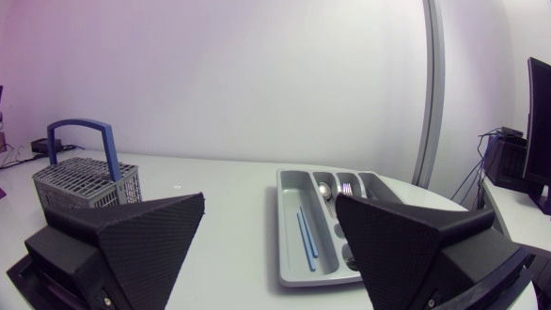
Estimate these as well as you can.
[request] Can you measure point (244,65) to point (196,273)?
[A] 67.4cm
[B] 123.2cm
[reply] [A] 67.4cm
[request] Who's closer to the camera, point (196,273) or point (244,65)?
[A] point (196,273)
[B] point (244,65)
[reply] [A] point (196,273)
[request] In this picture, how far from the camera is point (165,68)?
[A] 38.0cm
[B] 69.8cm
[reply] [B] 69.8cm
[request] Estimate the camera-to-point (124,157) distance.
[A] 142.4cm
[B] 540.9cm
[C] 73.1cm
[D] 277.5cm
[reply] [C] 73.1cm
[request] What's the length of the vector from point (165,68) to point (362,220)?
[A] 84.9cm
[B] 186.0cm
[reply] [A] 84.9cm
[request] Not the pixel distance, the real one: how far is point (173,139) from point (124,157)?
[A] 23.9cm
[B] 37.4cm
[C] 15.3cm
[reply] [A] 23.9cm
